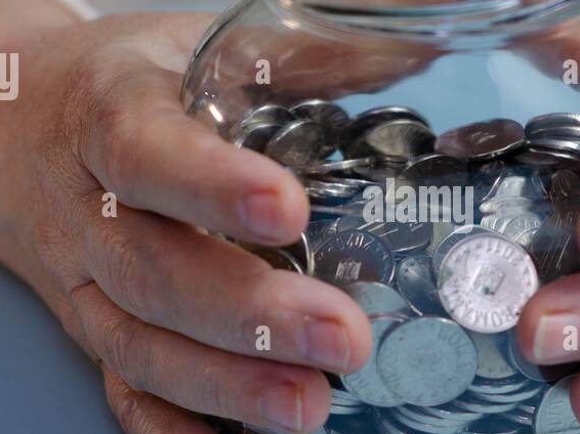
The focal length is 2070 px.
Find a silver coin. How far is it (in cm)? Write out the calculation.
Location: (427, 361)
Edge pixels: (377, 359), (477, 361)
Span in pixels = √((477 - 377)² + (361 - 359)²) = 100 px
Physical span ≈ 2.0 cm
Depth = focal length · physical span / span in pixels = 2070 · 2.0 / 100 = 41.4 cm
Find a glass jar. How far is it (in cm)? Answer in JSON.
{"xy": [439, 167], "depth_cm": 42.6}
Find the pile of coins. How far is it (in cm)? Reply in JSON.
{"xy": [439, 308], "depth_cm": 41.8}
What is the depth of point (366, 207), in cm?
42.5
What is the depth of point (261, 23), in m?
0.446
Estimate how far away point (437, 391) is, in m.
0.419
